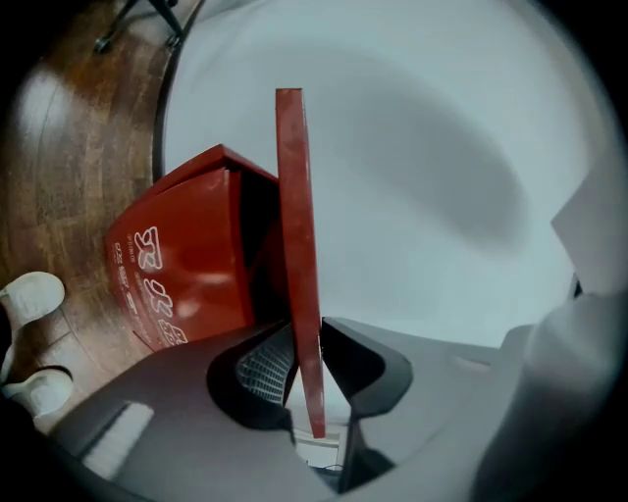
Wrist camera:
How far apart are the spot at [288, 264] and the spot at [290, 233] in real space, point to point in inches? Digits only.
0.8

Where in the image can you see the thin red lid?
[293, 225]

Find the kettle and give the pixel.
no kettle in this image

